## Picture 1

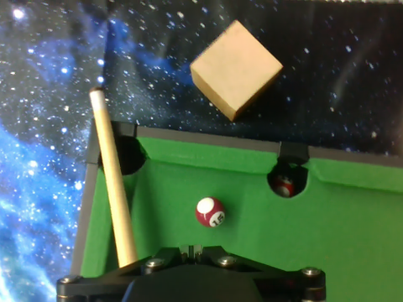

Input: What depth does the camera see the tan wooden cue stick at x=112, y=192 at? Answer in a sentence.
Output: It's roughly 29.9 centimeters from the lens.
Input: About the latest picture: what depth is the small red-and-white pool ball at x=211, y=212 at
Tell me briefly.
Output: 30.2 centimeters or so.
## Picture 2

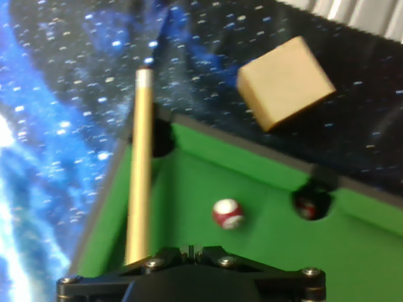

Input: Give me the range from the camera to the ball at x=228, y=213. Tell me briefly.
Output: 30.1 centimeters or so.
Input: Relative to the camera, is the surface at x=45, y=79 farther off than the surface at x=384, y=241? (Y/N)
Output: Y
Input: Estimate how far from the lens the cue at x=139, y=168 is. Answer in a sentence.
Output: It's 30.1 centimeters away.
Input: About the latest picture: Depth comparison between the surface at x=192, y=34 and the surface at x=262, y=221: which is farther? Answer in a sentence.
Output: That would be the surface at x=192, y=34.
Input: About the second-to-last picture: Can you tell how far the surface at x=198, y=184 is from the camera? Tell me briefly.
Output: Estimated at 32.7 centimeters.
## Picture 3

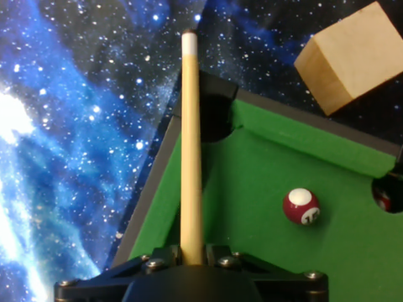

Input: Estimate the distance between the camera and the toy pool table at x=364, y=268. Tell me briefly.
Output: About 27.1 centimeters from the camera.
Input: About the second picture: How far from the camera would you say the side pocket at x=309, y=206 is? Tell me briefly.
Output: Looks like 34.6 centimeters.
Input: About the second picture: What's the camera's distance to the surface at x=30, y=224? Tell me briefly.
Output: 38.0 centimeters, roughly.
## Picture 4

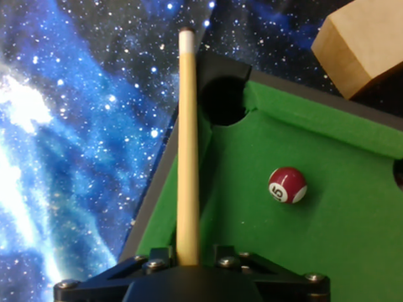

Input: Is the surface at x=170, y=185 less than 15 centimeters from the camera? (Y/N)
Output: N
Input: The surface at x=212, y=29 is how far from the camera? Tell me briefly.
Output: Estimated at 34.4 centimeters.
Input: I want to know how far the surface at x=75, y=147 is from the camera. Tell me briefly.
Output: Around 33.6 centimeters.
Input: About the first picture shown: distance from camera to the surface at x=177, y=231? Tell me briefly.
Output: Somewhere near 32.5 centimeters.
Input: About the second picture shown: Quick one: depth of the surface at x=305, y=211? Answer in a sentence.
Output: The depth is 34.2 centimeters.
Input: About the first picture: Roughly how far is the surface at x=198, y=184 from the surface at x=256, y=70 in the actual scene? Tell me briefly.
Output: About 11.1 centimeters.
